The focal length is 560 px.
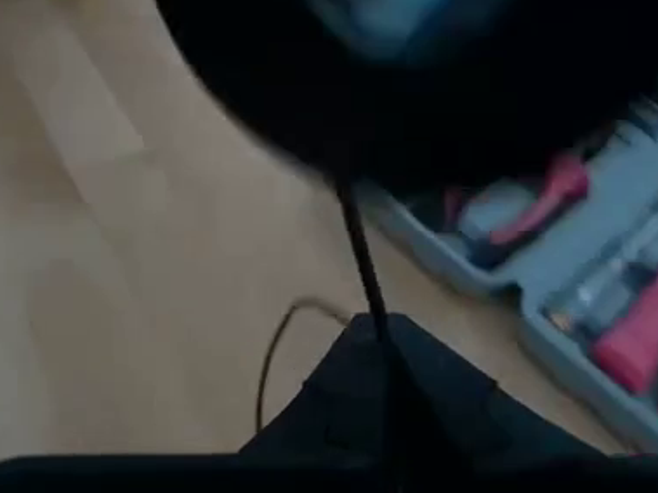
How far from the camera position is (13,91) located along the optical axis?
324 millimetres

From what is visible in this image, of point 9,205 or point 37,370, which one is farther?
point 9,205

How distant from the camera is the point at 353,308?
0.262 metres

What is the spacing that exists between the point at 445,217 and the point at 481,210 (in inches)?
0.84

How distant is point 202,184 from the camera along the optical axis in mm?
297

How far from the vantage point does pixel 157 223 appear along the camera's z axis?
278 mm

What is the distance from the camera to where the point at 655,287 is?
10.40 inches

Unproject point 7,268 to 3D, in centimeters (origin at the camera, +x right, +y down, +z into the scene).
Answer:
(-14.5, 1.0, 25.3)

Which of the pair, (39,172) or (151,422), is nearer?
(151,422)

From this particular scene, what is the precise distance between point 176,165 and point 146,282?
76mm

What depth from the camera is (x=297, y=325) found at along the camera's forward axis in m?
0.253

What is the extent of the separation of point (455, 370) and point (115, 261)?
0.711ft

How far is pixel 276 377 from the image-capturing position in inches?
9.30

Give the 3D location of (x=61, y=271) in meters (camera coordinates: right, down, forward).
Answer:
(-0.121, 0.011, 0.255)

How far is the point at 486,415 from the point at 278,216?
232 millimetres

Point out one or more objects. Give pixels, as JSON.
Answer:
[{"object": "spool", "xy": [341, 30]}, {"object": "wire", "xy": [372, 295]}]

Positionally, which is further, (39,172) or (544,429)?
(39,172)

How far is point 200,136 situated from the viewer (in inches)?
12.57
